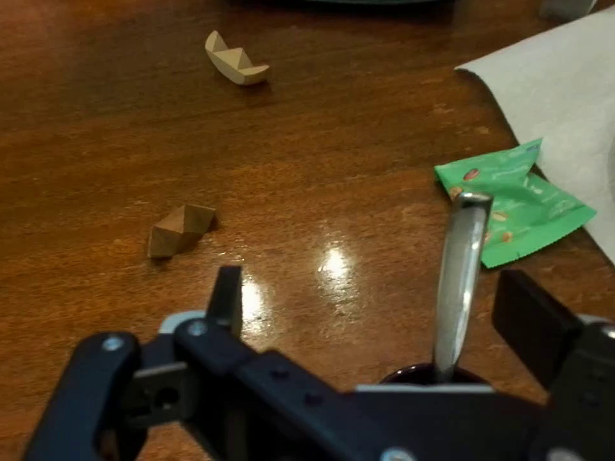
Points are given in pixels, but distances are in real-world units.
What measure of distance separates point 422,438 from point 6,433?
346 mm

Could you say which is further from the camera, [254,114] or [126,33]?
[126,33]

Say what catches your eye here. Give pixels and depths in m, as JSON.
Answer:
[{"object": "paler block", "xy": [236, 61], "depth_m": 0.433}, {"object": "small brown block", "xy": [182, 231], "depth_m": 0.360}]

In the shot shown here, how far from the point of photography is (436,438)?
0.277 feet

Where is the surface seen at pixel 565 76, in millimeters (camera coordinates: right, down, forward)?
(229, -137, 435)

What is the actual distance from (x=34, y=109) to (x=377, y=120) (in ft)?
1.092

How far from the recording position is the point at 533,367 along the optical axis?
13.9cm

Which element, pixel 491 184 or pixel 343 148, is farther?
pixel 343 148

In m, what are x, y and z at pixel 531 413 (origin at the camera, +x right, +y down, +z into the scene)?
(0.042, 0.034, 0.091)

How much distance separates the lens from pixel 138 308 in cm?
35.5

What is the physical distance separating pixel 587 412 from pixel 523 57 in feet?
1.434

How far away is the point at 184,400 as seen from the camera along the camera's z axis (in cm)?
11.4

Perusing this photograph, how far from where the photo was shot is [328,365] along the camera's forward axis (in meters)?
0.333

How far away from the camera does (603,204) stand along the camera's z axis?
37.7cm

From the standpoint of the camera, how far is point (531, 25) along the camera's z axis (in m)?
0.472

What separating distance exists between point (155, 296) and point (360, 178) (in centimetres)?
19.3

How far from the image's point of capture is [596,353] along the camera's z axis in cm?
10.6

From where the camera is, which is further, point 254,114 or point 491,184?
point 254,114
